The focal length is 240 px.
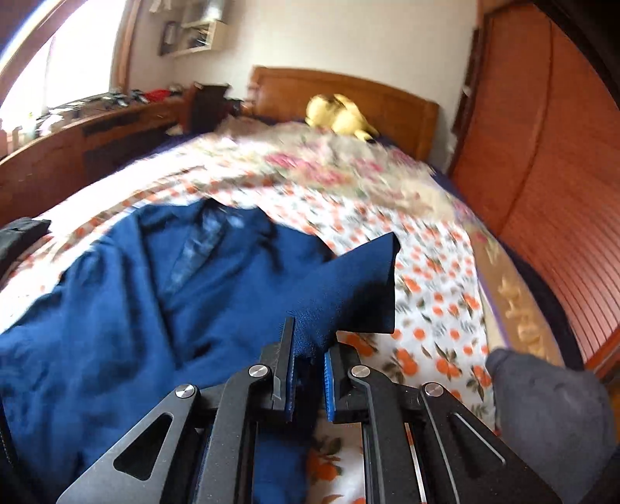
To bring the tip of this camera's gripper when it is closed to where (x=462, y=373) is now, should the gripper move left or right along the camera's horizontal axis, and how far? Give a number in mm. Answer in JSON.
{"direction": "right", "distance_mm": 205}

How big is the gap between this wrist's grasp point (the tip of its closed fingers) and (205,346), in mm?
162

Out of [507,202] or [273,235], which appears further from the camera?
[507,202]

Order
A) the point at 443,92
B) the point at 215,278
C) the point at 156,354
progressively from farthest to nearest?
the point at 443,92, the point at 215,278, the point at 156,354

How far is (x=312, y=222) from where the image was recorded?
19.24 inches

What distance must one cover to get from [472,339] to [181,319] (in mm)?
411

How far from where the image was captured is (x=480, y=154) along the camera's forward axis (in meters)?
0.974

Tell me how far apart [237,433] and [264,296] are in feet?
0.817

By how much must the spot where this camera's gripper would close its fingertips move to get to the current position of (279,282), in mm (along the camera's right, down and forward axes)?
(-38, -10, 182)

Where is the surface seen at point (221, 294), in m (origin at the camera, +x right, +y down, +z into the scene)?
(-0.110, 0.042, 0.291)

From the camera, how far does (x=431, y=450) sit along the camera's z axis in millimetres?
43

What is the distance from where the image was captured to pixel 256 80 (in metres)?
1.393

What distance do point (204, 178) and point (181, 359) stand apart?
0.509m

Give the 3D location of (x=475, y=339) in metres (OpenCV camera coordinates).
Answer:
(0.263, 0.123, 0.300)

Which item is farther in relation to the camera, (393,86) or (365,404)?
(393,86)

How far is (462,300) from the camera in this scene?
36.5cm

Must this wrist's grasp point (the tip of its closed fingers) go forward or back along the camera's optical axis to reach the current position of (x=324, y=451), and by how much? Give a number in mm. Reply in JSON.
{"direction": "forward", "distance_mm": 40}

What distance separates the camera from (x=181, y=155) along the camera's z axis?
74.7 cm

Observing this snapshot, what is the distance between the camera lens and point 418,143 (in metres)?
1.530

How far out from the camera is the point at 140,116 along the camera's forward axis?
1.028 metres

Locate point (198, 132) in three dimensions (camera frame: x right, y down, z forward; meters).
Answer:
(-0.626, -0.736, 1.134)

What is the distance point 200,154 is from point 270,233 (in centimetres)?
62.0

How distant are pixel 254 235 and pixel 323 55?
1.735 m

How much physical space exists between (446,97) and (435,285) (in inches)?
70.83

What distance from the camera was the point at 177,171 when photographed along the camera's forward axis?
599 mm

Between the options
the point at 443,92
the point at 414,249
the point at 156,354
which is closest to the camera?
the point at 156,354

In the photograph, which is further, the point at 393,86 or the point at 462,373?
the point at 393,86
